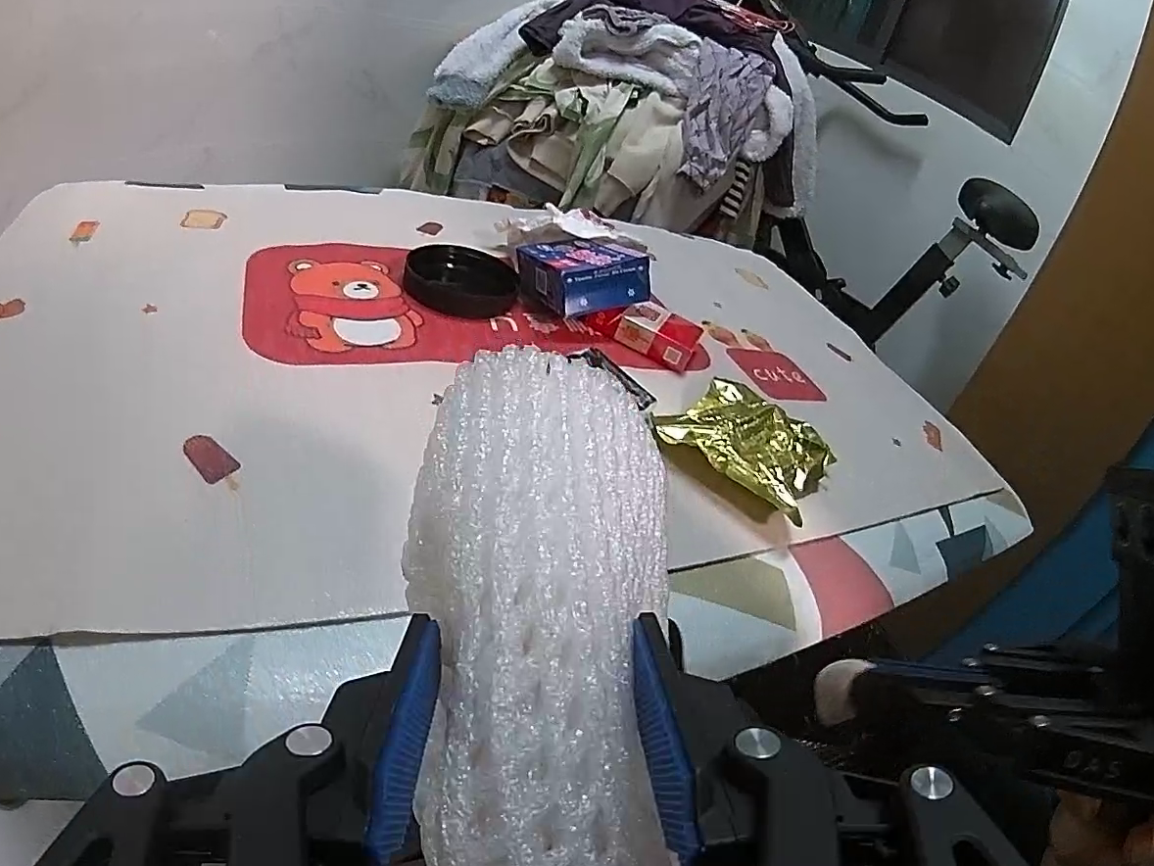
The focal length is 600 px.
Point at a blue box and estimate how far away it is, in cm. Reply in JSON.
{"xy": [574, 274], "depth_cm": 42.8}
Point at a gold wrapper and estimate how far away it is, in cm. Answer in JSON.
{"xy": [743, 434], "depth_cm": 38.6}
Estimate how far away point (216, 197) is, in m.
0.50
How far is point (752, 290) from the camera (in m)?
0.69
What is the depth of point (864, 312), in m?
1.21
